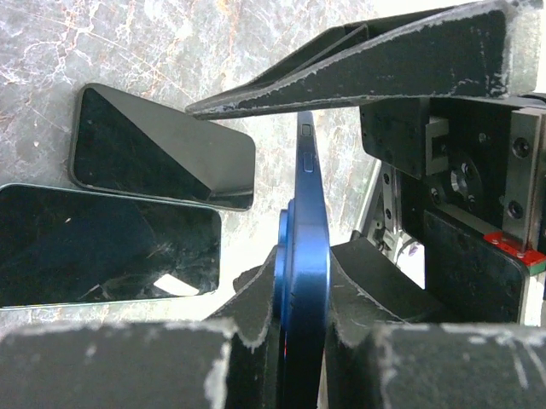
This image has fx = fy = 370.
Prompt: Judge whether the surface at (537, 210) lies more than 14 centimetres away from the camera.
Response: nope

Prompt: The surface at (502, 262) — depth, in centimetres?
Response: Around 10.9 centimetres.

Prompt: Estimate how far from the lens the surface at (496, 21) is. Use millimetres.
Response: 77 millimetres, roughly.

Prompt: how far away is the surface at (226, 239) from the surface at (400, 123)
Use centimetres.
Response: roughly 20.8 centimetres

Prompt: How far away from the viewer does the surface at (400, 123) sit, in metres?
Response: About 0.145 metres from the camera.

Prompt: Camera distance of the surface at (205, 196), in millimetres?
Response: Roughly 307 millimetres.

